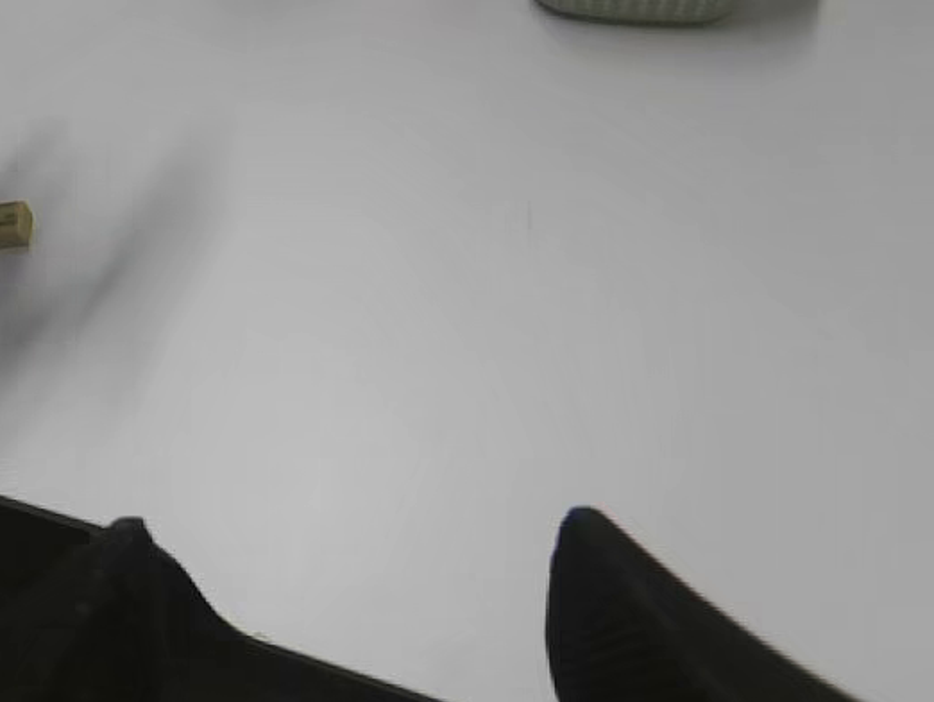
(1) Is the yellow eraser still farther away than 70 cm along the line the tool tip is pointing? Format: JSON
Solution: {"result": false}
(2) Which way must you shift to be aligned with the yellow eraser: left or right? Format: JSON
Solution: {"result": "left"}
